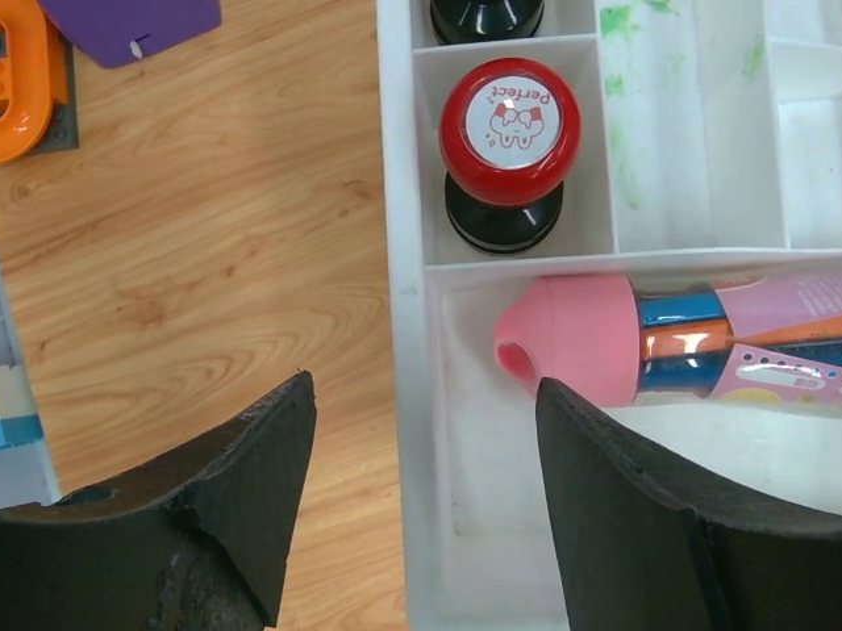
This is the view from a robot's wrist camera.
Query: To slide the pink cap at (x=569, y=329) away from the centre of the photo, which side of it should you push on, left or right?
Result: left
Query: Were the pink cap at (x=569, y=329) moved across to the gripper's other side, would it appear left of the gripper in the image?
Result: yes
